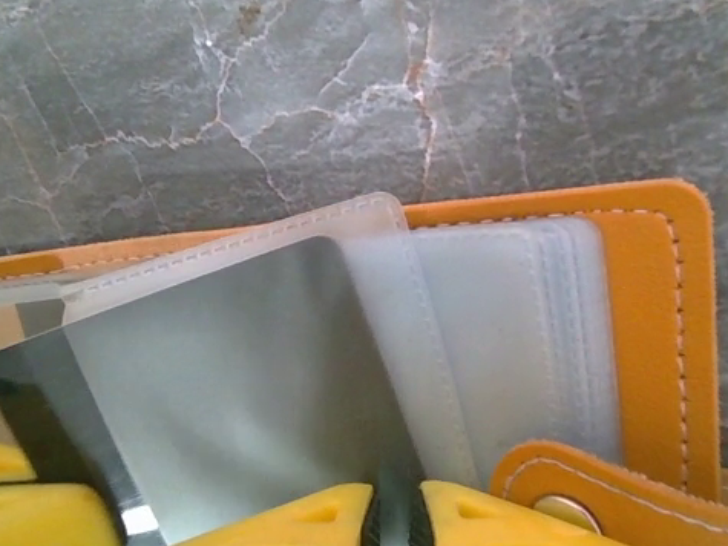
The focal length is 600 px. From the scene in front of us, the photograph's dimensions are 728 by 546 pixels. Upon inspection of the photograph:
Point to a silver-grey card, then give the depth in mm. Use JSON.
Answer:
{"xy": [224, 378], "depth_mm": 88}

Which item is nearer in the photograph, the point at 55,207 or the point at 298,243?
the point at 298,243

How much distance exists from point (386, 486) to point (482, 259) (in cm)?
3.8

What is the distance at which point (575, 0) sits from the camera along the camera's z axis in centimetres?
7.2

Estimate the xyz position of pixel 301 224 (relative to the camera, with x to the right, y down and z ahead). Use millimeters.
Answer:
(-8, -6, 81)

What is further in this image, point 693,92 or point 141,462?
point 141,462

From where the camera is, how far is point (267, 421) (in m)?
0.09

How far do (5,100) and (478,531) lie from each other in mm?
105

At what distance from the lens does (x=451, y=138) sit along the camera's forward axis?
0.08 meters

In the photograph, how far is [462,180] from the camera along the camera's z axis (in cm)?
8.3

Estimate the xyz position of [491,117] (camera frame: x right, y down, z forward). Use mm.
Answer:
(17, -21, 79)

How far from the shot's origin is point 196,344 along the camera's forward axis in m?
0.09

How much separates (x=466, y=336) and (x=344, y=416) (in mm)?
22

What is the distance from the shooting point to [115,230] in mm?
107

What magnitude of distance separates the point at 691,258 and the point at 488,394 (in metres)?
0.03

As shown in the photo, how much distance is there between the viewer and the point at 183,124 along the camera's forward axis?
9.7 centimetres

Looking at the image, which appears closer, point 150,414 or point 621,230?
point 621,230

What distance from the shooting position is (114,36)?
3.83 inches
